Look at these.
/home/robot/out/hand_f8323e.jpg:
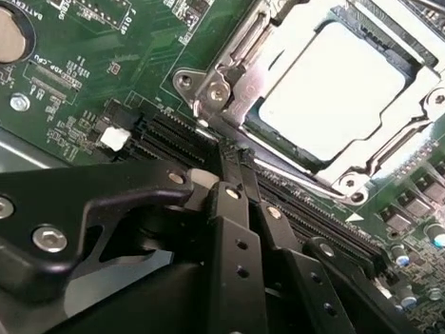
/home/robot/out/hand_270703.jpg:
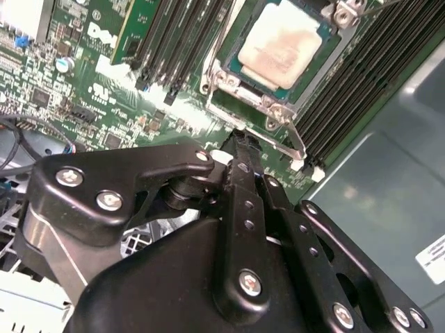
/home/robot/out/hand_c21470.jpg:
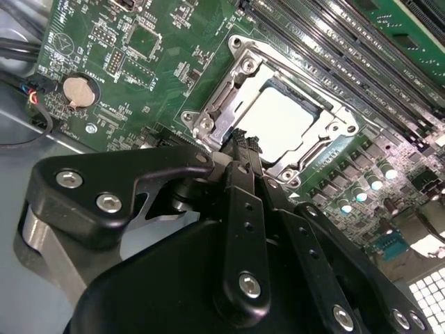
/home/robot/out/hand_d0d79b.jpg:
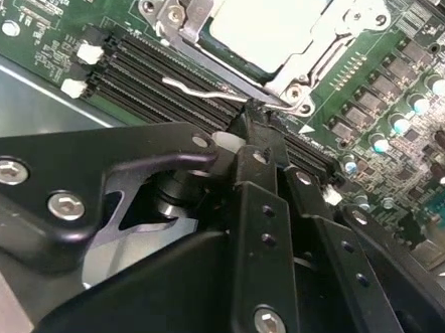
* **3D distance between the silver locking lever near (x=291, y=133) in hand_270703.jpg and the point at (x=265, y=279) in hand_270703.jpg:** 158 mm
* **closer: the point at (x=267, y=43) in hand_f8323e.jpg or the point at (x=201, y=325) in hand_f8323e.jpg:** the point at (x=201, y=325) in hand_f8323e.jpg
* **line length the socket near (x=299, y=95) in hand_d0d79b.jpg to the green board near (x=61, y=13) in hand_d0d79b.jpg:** 122 mm
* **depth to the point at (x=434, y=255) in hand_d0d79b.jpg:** 231 mm
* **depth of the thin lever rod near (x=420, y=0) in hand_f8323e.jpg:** 133 mm
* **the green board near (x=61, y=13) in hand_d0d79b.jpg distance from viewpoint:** 188 mm
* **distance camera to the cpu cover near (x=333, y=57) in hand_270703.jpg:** 182 mm
